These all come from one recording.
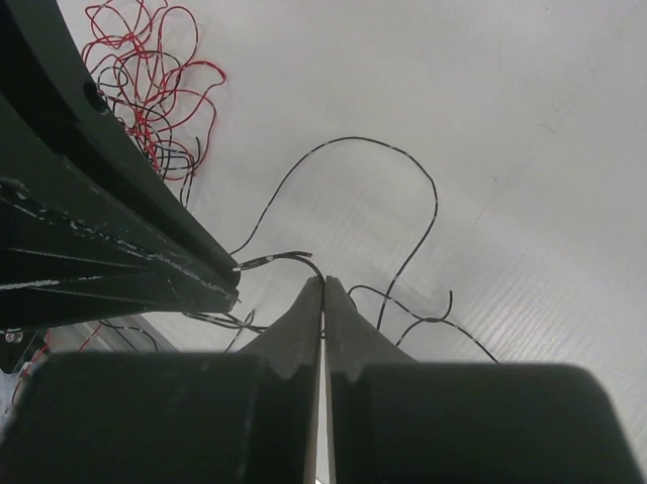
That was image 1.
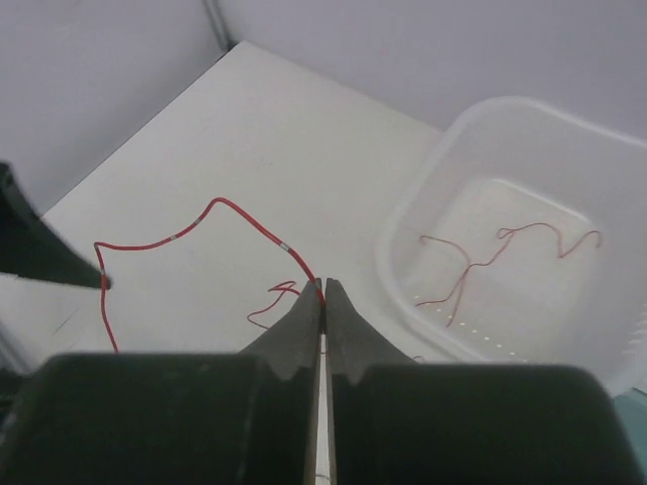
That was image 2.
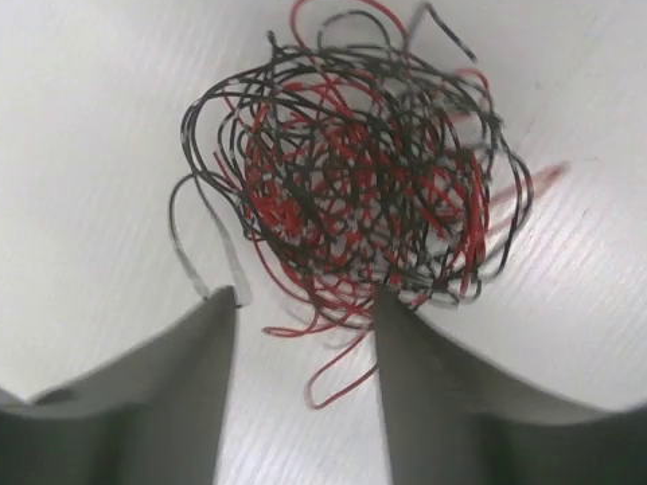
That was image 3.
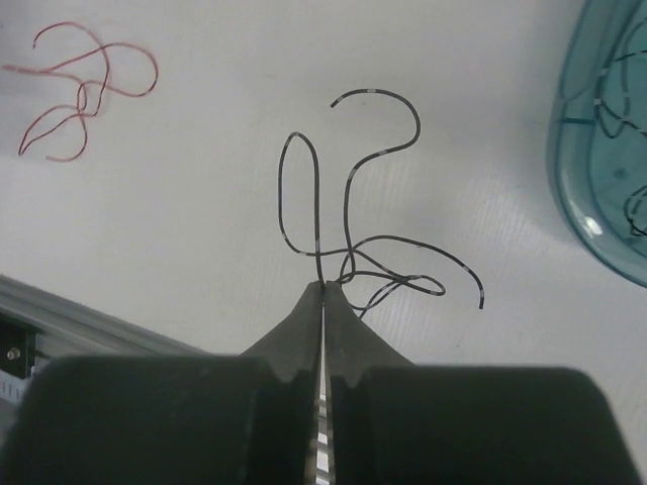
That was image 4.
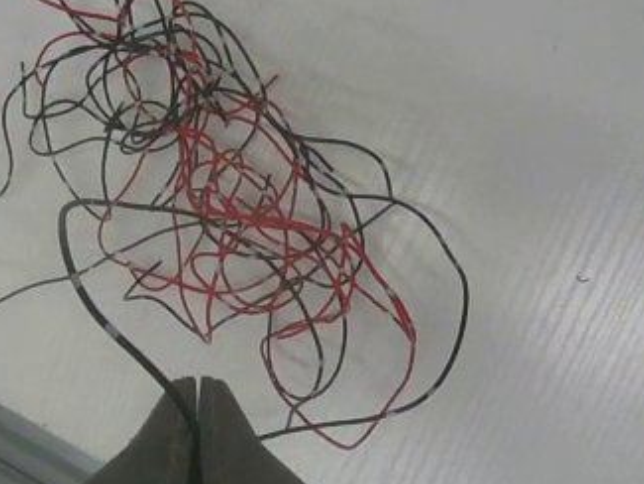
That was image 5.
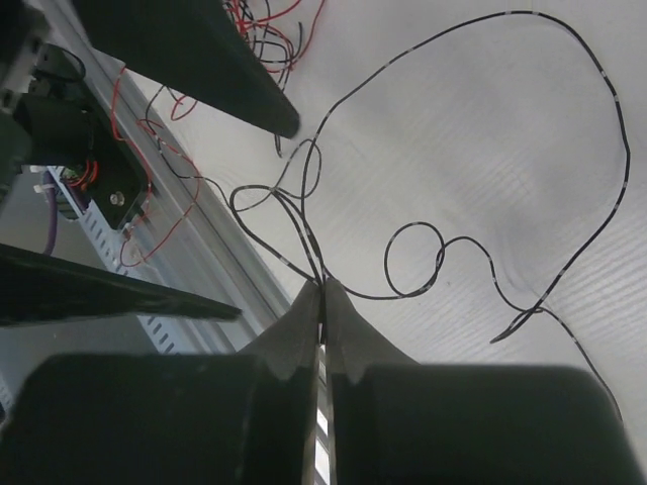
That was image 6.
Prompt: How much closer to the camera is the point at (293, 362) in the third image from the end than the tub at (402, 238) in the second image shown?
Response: 0.41 m

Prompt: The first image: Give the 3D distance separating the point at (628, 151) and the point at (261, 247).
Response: 0.24 m

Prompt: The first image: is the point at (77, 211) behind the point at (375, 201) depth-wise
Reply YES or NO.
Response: NO

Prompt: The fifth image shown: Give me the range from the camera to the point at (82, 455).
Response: 0.35 m

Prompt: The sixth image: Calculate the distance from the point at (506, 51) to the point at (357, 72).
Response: 0.09 m

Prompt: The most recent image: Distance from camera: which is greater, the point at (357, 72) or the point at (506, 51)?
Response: the point at (357, 72)

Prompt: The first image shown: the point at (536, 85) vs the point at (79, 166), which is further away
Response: the point at (536, 85)

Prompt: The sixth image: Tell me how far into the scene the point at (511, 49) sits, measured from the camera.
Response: 0.21 m

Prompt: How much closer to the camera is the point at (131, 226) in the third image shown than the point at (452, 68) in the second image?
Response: 0.37 m

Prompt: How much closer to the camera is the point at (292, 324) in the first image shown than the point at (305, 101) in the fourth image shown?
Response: 0.23 m

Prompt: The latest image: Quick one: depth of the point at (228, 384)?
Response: 0.03 m

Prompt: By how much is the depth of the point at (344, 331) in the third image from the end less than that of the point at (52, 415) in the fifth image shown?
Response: 0.26 m

